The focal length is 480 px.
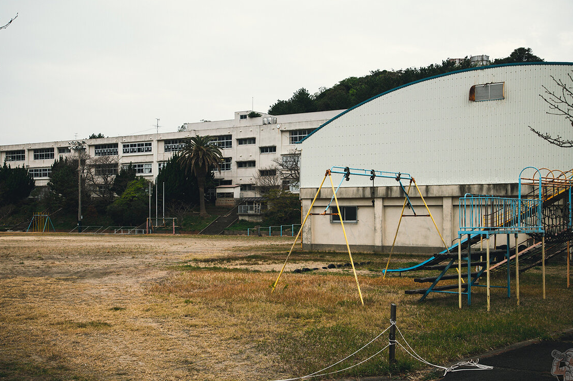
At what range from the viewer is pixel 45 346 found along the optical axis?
8.81 m

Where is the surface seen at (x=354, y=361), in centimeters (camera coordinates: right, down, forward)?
(112, 284, 796)

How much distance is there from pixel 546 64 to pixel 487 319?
810 inches

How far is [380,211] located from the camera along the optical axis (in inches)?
1203

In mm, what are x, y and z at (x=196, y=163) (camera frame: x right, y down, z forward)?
(-13802, -4134, 73929)

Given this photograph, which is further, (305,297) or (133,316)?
(305,297)

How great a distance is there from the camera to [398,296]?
47.0 ft

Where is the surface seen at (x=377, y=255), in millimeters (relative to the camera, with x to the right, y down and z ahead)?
(5429, 3914, 28756)

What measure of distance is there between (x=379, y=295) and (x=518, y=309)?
378cm

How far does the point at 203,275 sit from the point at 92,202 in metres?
67.1

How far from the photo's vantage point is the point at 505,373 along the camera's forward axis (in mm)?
7475

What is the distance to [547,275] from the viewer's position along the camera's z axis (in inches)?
788

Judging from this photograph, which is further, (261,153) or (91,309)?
(261,153)

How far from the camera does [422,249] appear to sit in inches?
1156

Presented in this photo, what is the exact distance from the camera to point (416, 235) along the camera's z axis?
29582 mm

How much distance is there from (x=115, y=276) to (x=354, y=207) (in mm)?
17178

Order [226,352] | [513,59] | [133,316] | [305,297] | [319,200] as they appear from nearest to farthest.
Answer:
1. [226,352]
2. [133,316]
3. [305,297]
4. [319,200]
5. [513,59]

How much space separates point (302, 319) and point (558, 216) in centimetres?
943

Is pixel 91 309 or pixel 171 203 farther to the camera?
pixel 171 203

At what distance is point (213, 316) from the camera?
37.8 ft

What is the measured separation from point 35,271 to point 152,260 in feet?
20.7

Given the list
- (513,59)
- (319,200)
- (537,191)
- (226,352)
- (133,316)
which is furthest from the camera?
(513,59)

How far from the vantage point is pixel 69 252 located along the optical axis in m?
30.3
